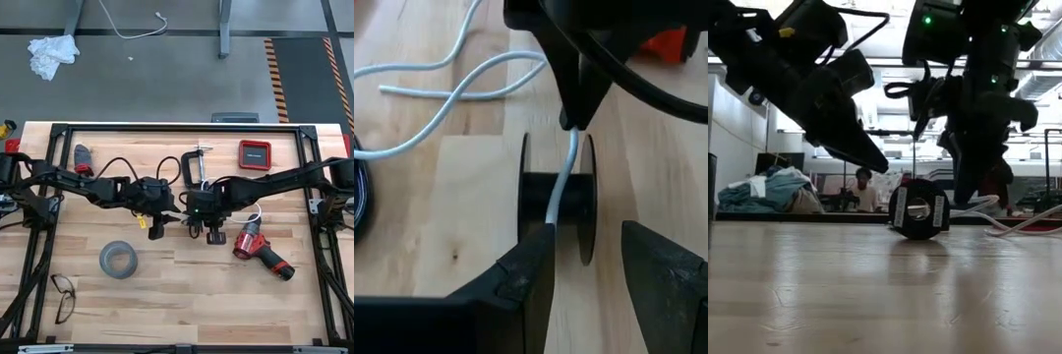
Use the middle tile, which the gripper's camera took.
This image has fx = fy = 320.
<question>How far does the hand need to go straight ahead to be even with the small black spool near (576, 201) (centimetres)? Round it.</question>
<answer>Roughly 5 centimetres ahead of the tips.</answer>
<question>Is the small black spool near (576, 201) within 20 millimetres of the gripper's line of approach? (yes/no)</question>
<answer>yes</answer>
